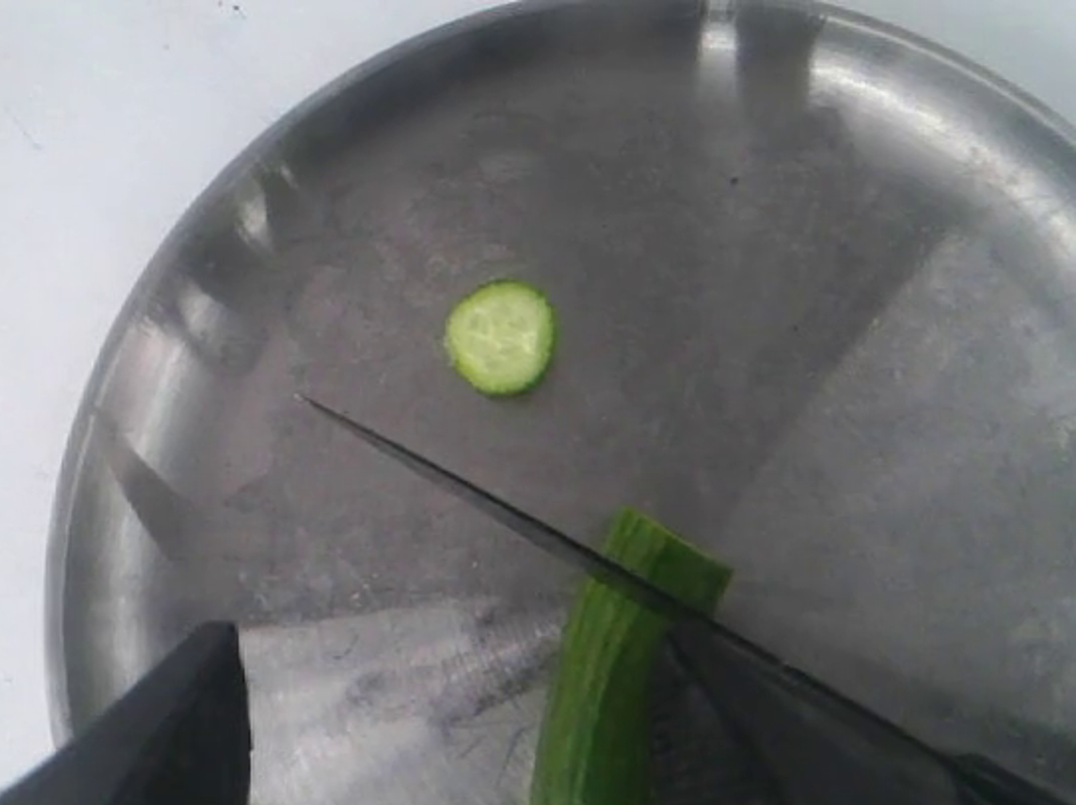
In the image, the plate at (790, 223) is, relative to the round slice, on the right.
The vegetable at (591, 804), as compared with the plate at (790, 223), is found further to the left in the image.
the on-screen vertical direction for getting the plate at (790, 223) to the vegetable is down
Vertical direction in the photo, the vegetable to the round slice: up.
